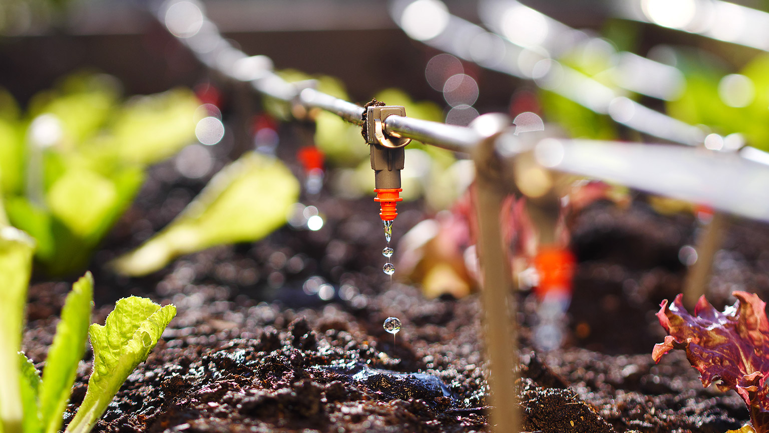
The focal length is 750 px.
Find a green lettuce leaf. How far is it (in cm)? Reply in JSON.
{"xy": [222, 213], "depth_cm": 32.9}
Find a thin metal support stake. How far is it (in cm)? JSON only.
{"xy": [704, 258], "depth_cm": 30.2}
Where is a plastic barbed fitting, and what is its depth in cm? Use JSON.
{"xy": [385, 156], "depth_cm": 20.0}
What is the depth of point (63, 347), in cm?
19.6
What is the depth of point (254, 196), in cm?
32.3
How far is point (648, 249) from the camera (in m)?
0.400
